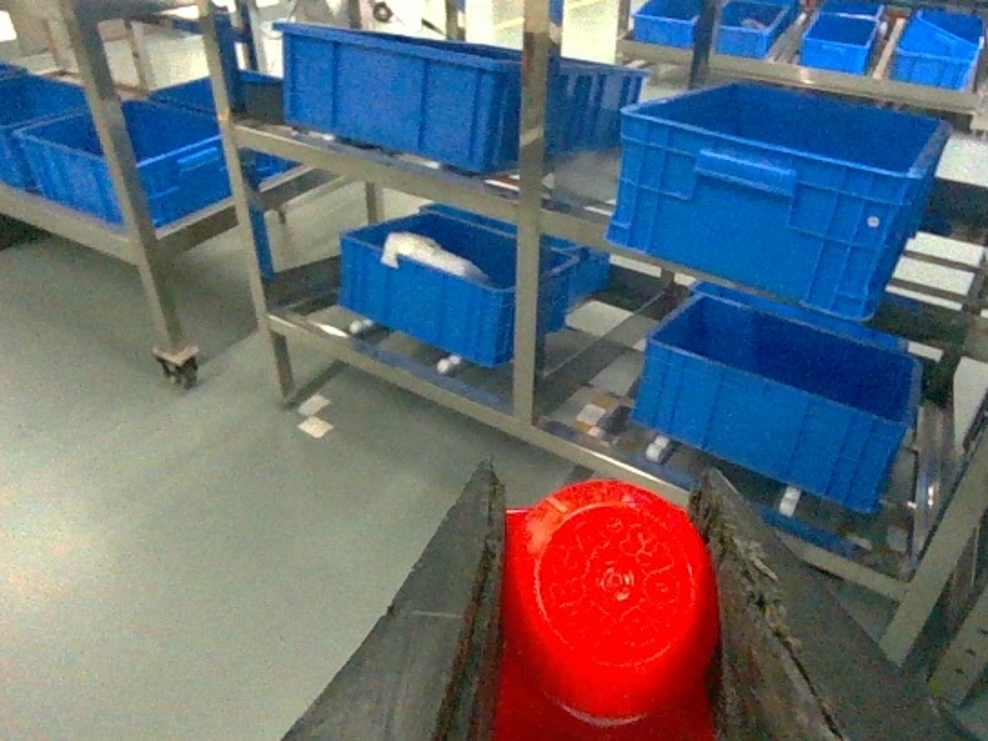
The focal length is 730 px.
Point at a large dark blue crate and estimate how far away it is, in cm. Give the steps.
Position in the image: (803, 404)
Edge pixels: (649, 340), (905, 439)
Apparent span = √((905 - 649)² + (439 - 340)²) = 274 px
True span ≈ 41.1 cm
Depth = focal length · true span / apparent span = 730 · 41.1 / 274 = 109.5 cm
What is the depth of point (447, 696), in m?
0.063
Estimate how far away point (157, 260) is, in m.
1.589
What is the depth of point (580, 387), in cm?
148.9
